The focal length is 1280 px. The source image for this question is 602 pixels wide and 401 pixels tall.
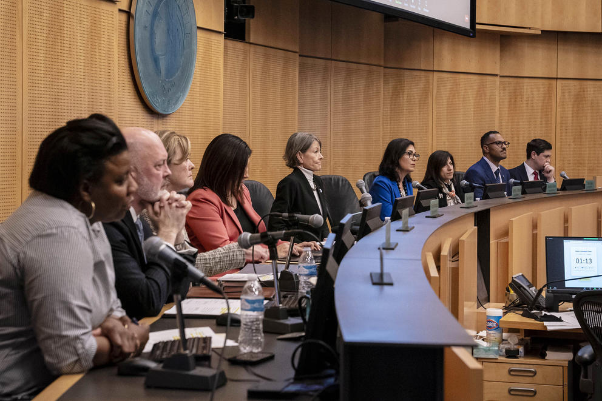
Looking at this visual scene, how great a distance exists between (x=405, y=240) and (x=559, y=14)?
13.5 metres

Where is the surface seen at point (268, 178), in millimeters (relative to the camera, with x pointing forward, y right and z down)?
(13633, -345, -238)

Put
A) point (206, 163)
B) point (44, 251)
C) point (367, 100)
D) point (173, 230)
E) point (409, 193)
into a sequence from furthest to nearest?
point (367, 100) > point (409, 193) > point (206, 163) > point (173, 230) > point (44, 251)

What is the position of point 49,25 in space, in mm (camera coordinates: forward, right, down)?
(7246, -1419, -986)

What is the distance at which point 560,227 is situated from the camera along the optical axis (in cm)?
1011

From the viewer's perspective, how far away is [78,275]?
2920mm

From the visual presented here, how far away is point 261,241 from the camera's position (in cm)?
406

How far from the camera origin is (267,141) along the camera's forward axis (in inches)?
535

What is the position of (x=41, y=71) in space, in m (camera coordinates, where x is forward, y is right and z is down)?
(7.13, -1.44, -0.72)

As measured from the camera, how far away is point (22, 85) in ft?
22.4

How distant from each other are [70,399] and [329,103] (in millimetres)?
12872

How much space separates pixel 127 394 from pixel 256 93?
10539 mm

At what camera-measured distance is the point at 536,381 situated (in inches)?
266

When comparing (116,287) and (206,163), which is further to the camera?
(206,163)

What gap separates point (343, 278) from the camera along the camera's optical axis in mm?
3324

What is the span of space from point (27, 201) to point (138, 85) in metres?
6.22

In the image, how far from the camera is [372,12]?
16062 millimetres

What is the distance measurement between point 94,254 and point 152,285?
0.92m

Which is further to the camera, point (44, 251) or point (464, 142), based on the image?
point (464, 142)

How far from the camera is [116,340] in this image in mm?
3203

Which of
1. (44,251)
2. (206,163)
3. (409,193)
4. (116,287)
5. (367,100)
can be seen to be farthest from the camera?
(367,100)

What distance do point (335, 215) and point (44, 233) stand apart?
7.44 metres

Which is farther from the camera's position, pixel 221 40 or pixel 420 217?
pixel 221 40
